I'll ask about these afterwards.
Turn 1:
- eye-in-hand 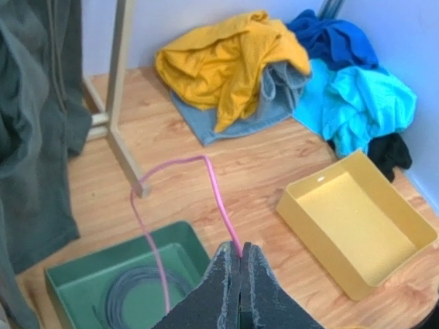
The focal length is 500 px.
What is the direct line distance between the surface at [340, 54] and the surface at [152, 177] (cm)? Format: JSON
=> {"estimate_cm": 43.8}
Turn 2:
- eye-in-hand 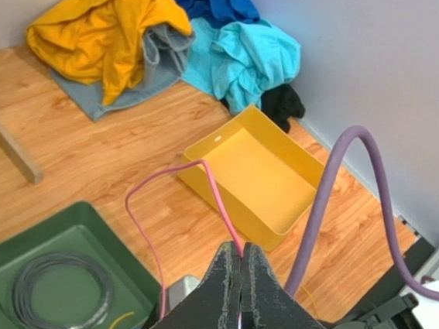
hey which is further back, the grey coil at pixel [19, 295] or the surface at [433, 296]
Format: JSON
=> {"estimate": "grey coil at pixel [19, 295]"}
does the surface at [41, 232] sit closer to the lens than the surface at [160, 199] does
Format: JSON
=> {"estimate": true}
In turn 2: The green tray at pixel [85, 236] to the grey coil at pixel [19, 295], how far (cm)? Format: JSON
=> {"estimate_cm": 11.8}
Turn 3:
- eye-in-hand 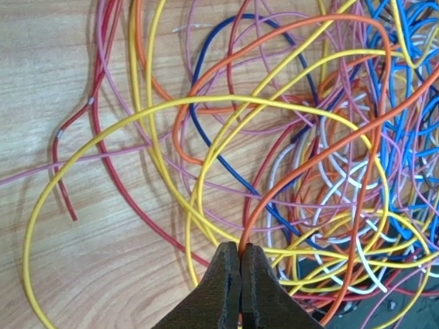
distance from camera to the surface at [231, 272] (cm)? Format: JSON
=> {"estimate_cm": 11.4}
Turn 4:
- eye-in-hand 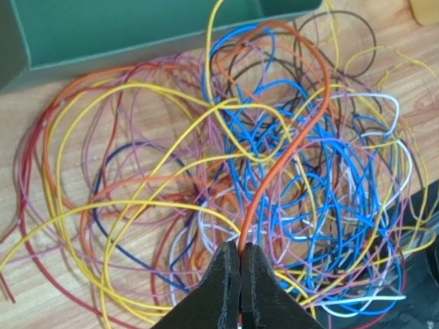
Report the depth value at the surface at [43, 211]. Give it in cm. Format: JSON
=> {"estimate_cm": 27.1}
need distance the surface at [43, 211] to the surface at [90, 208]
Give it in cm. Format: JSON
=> {"estimate_cm": 2.5}
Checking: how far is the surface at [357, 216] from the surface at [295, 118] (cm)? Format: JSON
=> {"estimate_cm": 9.0}
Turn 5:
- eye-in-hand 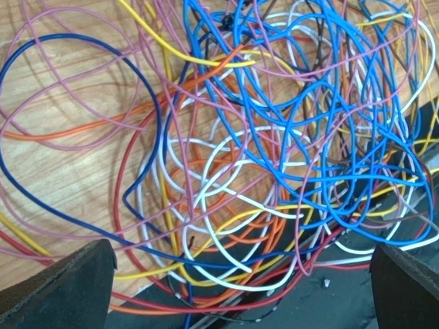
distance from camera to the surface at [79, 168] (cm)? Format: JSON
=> {"estimate_cm": 21.7}
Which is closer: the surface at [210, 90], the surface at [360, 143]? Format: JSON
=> {"estimate": "surface at [210, 90]"}
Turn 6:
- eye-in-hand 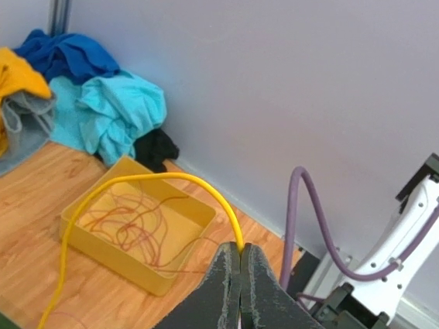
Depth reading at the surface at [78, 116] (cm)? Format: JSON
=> {"estimate_cm": 98.1}
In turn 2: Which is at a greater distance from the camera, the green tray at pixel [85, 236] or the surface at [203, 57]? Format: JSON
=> {"estimate": "surface at [203, 57]"}
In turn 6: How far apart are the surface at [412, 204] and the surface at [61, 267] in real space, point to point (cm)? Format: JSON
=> {"estimate_cm": 52.3}
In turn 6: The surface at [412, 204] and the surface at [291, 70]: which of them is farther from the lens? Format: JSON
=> {"estimate": "surface at [291, 70]"}
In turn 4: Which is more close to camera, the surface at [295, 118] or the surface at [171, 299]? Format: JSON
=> {"estimate": "surface at [171, 299]"}
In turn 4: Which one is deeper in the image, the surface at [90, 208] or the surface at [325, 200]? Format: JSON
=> {"estimate": "surface at [325, 200]"}
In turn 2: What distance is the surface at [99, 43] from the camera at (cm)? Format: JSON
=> {"estimate_cm": 84.6}
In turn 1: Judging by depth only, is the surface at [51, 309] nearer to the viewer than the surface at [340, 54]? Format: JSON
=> {"estimate": true}
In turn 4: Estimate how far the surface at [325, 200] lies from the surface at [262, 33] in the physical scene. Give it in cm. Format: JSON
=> {"estimate_cm": 12.9}
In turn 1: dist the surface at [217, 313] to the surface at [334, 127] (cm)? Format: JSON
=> {"estimate_cm": 86.3}
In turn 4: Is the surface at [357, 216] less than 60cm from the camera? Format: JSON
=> {"estimate": true}
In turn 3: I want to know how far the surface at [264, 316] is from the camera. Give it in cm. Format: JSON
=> {"estimate_cm": 8.8}
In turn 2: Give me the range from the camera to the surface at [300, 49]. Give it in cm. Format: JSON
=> {"estimate_cm": 95.3}
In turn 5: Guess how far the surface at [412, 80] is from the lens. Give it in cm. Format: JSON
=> {"estimate_cm": 36.1}
